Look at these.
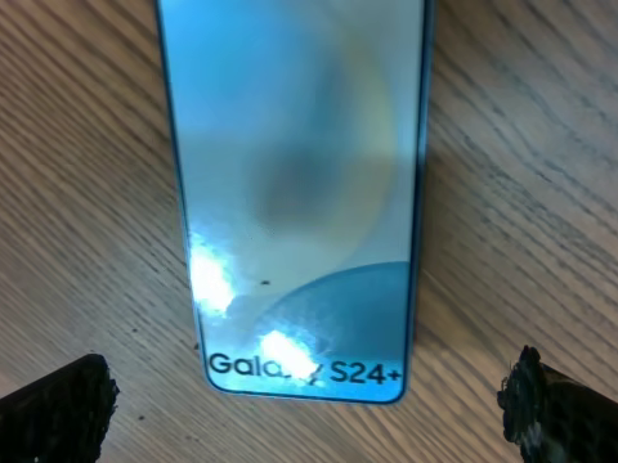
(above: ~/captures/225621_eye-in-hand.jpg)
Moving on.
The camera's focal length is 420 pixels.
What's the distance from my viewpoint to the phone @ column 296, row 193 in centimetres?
roughly 12.7 centimeters
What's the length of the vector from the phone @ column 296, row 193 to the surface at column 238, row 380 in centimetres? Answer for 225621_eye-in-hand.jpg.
roughly 7.5 centimeters
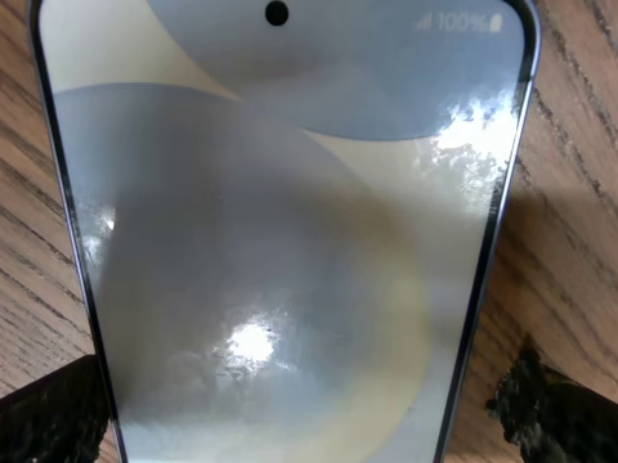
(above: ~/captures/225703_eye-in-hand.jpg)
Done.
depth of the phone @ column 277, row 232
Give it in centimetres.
roughly 7.1 centimeters
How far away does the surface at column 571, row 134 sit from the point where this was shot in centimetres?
roughly 7.2 centimeters
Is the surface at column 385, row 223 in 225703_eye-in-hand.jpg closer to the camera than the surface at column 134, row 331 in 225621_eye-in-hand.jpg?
yep
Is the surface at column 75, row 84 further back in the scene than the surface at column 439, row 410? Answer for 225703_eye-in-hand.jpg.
nope
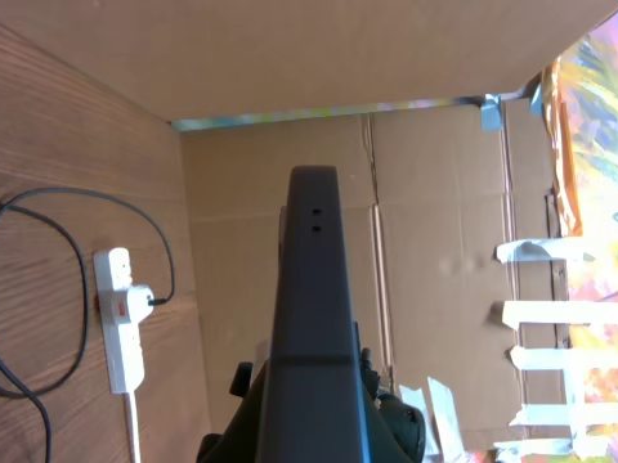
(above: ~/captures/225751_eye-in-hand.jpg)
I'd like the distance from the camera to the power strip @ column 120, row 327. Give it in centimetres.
roughly 58.8 centimeters
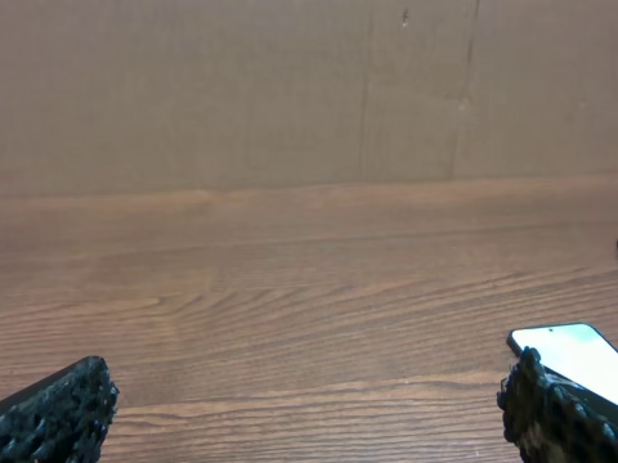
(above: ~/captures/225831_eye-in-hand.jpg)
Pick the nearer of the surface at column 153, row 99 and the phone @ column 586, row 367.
the phone @ column 586, row 367
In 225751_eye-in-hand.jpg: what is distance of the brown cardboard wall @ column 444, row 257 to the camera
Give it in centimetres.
roughly 94.0 centimeters
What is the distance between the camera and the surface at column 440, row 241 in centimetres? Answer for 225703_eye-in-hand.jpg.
roughly 7.0 centimeters
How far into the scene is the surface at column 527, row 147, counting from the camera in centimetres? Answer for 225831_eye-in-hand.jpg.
roughly 64.8 centimeters
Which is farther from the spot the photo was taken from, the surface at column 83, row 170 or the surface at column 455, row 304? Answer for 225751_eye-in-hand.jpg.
the surface at column 455, row 304
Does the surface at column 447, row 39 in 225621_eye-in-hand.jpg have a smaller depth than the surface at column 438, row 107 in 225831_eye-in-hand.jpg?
yep
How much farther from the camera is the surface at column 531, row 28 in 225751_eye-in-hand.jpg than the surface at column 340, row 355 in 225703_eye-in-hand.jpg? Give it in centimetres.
49.5 centimeters
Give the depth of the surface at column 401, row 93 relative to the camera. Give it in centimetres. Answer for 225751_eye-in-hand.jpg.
roughly 82.7 centimeters
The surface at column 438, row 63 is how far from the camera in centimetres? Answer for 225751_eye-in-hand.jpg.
roughly 68.2 centimeters
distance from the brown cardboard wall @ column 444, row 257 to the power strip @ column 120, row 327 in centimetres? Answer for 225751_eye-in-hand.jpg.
roughly 67.5 centimeters
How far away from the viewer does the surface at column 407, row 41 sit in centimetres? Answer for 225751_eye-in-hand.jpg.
roughly 59.0 centimeters
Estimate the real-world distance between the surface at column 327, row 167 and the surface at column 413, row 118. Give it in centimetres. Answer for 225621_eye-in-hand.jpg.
roughly 2.8 centimeters
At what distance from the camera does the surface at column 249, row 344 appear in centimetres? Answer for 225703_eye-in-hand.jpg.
roughly 8.1 centimeters
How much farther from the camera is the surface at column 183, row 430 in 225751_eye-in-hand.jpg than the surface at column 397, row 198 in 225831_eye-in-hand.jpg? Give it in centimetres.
24.4 centimeters
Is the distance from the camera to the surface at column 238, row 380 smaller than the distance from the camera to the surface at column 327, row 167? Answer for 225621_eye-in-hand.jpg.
nope
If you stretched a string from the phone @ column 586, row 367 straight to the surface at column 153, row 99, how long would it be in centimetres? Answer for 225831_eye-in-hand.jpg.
roughly 55.3 centimeters
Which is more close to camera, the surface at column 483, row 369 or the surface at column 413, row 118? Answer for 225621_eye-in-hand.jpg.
the surface at column 413, row 118
